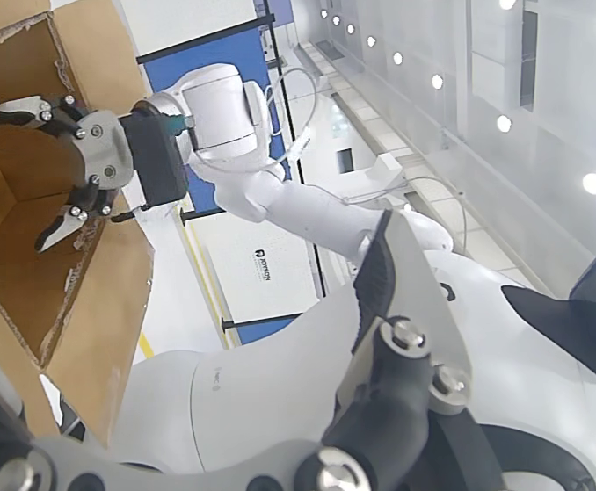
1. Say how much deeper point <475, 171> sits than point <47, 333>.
6.13 metres
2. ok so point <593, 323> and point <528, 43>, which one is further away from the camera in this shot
point <528, 43>
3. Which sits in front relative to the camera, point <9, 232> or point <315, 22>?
point <9, 232>
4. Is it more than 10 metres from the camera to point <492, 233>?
no
